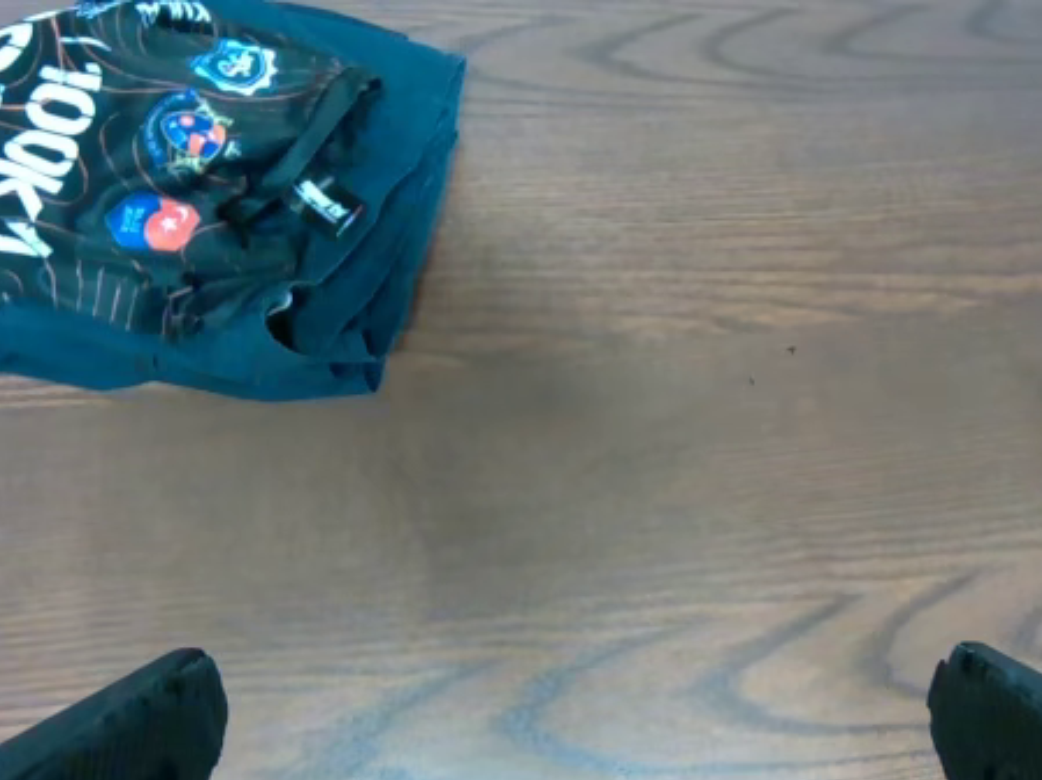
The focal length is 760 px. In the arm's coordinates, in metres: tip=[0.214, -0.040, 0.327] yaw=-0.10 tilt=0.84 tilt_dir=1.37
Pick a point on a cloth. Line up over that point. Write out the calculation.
Cloth: at (165, 165)
Where the gripper would land: (506, 711)
Offset right in the image ~ -0.181 m
Offset up in the image ~ 0.246 m
Image right, in the arm's axes = (cos(yaw), sin(yaw)) = (cos(-0.10), sin(-0.10)) = (0.995, -0.100)
Image up, in the arm's axes = (-sin(yaw), cos(yaw)) = (0.100, 0.995)
Move = offset right * image right + offset up * image up = -0.181 * (0.995, -0.100) + 0.246 * (0.100, 0.995) = (-0.155, 0.263) m
Goal = tip + move = (0.214, -0.040) + (-0.155, 0.263) = (0.059, 0.223) m
Length of the move = sqrt((-0.155)**2 + 0.263**2) = 0.305 m
Lined up already (within 0.02 m)? 0.305 >= 0.02, so no
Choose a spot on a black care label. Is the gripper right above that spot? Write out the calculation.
Black care label: at (326, 200)
Where the gripper would land: (506, 711)
Offset right in the image ~ -0.116 m
Offset up in the image ~ 0.267 m
Image right, in the arm's axes = (cos(yaw), sin(yaw)) = (cos(-0.10), sin(-0.10)) = (0.995, -0.100)
Image up, in the arm's axes = (-sin(yaw), cos(yaw)) = (0.100, 0.995)
Move = offset right * image right + offset up * image up = -0.116 * (0.995, -0.100) + 0.267 * (0.100, 0.995) = (-0.089, 0.277) m
Goal = tip + move = (0.214, -0.040) + (-0.089, 0.277) = (0.125, 0.237) m
Length of the move = sqrt((-0.089)**2 + 0.277**2) = 0.291 m
Lined up (within 0.02 m)? 0.291 >= 0.02, so no
